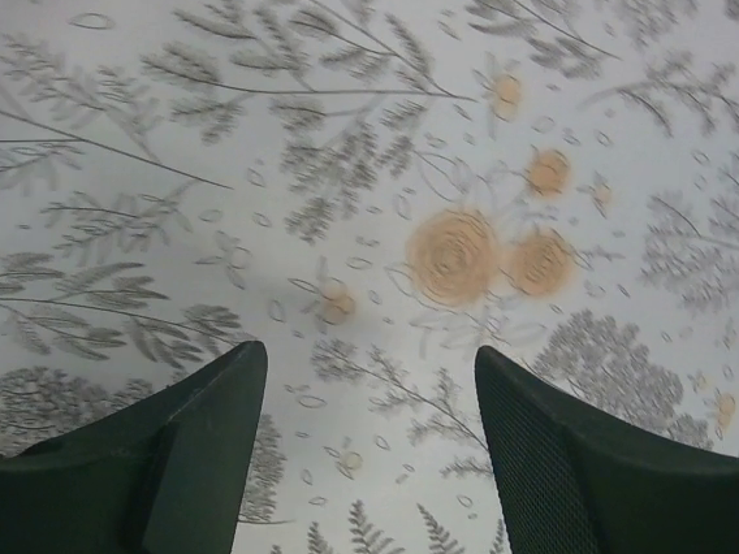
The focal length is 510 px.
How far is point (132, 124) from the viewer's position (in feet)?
0.561

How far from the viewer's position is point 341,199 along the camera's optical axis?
0.193 metres

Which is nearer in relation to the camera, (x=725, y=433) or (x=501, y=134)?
(x=501, y=134)

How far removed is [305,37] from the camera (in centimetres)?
18.3

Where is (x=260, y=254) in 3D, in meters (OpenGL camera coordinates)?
(-0.040, 0.008, -0.188)

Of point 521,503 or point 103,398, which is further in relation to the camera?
point 103,398

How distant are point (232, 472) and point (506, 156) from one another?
0.524 feet

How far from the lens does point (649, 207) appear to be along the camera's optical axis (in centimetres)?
23.3

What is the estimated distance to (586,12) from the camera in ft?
0.696

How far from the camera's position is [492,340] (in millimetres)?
219

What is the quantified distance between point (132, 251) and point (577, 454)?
6.12 inches

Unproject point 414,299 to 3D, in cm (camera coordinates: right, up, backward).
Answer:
(1.8, -0.9, -20.6)

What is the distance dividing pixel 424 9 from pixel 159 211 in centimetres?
12.3

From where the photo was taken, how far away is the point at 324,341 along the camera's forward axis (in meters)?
0.198

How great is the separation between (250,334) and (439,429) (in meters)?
0.090

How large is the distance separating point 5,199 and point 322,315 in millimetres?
111

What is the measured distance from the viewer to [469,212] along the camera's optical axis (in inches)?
8.20

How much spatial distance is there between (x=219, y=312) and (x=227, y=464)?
0.269 ft

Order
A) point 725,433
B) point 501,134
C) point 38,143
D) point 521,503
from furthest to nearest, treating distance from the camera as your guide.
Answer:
1. point 725,433
2. point 501,134
3. point 38,143
4. point 521,503

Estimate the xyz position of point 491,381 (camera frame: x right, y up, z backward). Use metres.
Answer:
(0.031, -0.026, -0.128)

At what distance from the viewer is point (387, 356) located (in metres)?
0.206

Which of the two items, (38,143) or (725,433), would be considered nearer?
(38,143)

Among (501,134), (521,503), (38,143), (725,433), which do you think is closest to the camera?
(521,503)
